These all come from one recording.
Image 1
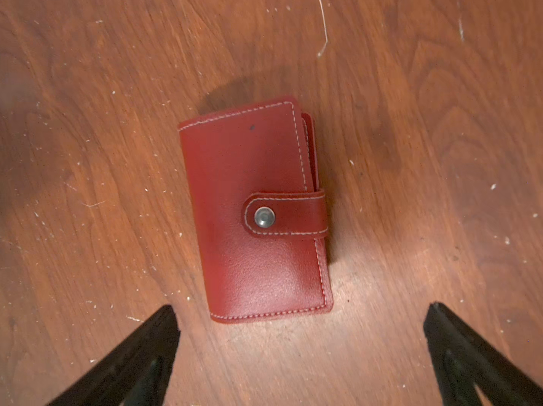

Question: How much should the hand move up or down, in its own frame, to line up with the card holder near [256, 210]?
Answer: up 1.3 cm

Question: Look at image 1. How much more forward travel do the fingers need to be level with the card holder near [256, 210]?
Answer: 4.7 cm

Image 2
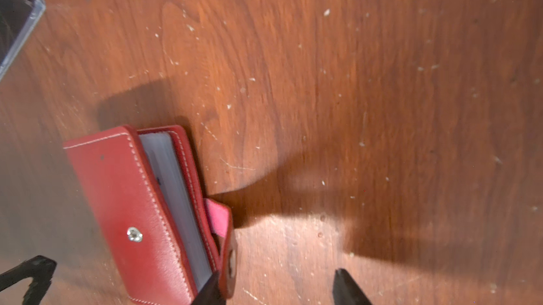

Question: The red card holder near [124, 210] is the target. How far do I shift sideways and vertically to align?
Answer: left 8.2 cm, up 1.0 cm

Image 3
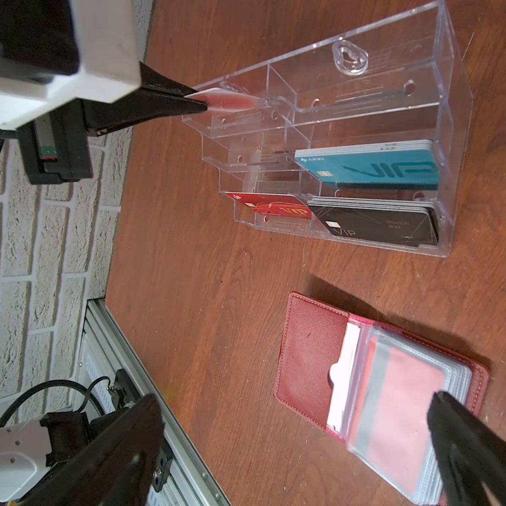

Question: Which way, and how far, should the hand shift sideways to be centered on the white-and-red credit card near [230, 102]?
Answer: left 4.5 cm

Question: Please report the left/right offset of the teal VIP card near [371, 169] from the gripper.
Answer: right 5.0 cm

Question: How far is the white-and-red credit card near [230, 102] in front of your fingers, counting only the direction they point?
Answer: 16.9 cm

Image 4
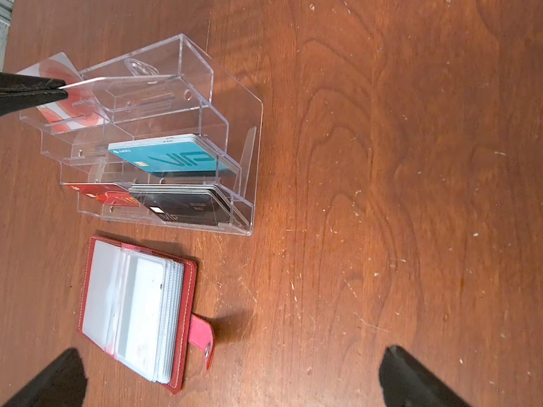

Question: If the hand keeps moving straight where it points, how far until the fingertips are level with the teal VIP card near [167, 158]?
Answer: 14.4 cm

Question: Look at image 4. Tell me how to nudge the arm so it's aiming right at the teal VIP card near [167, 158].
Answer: left 4.4 cm, up 1.0 cm

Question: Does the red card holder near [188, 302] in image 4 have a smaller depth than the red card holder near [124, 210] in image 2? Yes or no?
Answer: no

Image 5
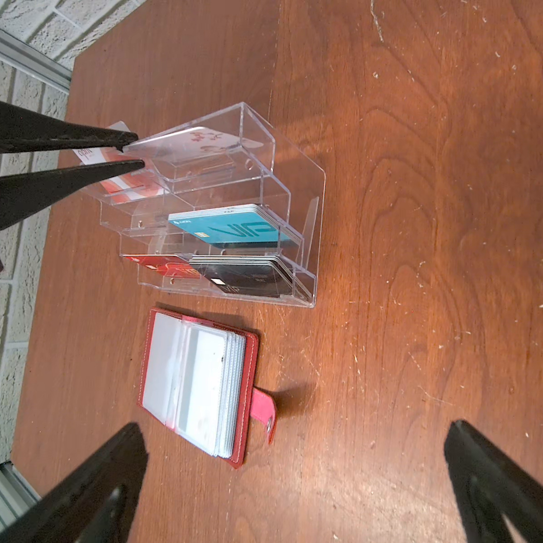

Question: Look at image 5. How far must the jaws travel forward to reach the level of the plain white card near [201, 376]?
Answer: 14.1 cm

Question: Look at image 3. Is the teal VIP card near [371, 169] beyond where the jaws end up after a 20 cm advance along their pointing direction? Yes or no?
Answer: no

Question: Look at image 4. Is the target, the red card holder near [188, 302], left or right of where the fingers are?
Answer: left

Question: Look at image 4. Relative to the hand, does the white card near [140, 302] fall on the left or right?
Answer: left

